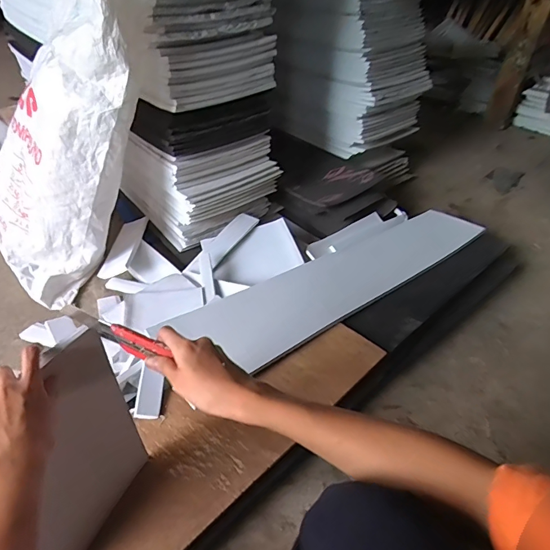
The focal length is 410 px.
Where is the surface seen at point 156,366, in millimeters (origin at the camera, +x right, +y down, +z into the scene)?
(-122, 93, 420)

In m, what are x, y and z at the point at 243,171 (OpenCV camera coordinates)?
(-0.084, -0.274, 1.082)

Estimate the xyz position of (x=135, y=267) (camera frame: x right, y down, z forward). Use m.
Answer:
(-0.355, -0.018, 1.027)

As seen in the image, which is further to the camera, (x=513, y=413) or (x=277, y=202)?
(x=277, y=202)

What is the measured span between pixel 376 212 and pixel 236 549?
846mm

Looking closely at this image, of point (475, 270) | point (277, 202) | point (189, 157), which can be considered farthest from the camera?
point (277, 202)

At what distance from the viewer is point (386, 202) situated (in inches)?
47.38

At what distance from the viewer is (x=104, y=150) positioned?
81.3 centimetres

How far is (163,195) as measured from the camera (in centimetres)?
106.4

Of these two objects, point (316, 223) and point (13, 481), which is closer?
point (13, 481)

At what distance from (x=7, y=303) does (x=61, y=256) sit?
173 millimetres

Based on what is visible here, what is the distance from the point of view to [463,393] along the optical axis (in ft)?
2.782

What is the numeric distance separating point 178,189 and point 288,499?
68.5 centimetres

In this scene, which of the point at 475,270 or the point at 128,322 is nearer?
the point at 128,322

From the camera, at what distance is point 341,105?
4.039 feet

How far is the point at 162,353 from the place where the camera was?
0.423 meters

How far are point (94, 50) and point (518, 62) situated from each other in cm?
173.2

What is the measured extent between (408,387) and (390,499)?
548mm

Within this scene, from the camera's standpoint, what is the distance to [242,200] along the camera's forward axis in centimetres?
112.8

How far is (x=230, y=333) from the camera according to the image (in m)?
0.900

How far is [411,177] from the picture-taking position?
4.904 ft

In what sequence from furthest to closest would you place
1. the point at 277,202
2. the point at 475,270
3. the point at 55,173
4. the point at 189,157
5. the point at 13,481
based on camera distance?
the point at 277,202, the point at 475,270, the point at 189,157, the point at 55,173, the point at 13,481

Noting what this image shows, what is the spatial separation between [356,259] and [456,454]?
75.8cm
